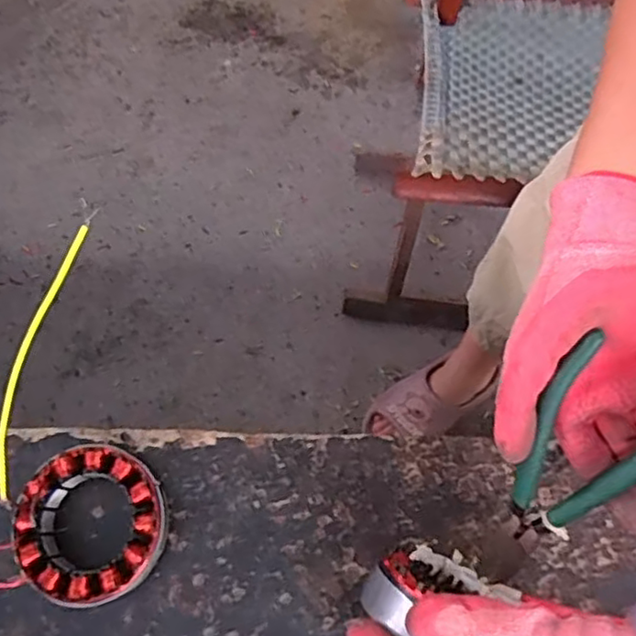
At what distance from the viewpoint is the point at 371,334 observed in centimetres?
104.6

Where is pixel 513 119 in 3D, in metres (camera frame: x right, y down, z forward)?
(0.224, -0.232, 0.744)

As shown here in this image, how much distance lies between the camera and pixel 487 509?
418 millimetres

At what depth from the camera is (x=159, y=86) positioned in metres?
1.177

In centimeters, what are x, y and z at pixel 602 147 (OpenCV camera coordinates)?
(14.3, -8.8, 33.2)

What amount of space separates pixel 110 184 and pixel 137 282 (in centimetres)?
20.4

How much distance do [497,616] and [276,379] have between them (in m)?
0.722

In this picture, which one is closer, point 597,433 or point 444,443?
point 597,433

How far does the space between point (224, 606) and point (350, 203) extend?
82.3cm

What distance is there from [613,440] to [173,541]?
260 mm

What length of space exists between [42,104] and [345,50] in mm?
598

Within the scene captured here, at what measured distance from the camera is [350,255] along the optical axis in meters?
1.081

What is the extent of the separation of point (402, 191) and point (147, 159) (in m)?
0.617

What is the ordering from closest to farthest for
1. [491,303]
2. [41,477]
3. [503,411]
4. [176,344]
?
[503,411] → [41,477] → [491,303] → [176,344]

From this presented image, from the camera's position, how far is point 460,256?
1.108 meters

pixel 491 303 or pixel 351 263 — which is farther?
pixel 351 263

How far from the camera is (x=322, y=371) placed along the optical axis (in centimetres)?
101.7

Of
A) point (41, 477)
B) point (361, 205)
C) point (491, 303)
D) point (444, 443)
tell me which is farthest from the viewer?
point (361, 205)

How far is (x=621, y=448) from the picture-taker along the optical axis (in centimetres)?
34.5

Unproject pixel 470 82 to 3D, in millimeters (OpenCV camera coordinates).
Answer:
(178, -280, 751)

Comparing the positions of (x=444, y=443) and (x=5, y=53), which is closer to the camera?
(x=444, y=443)

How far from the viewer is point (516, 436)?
331 millimetres

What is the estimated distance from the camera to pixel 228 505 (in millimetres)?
408
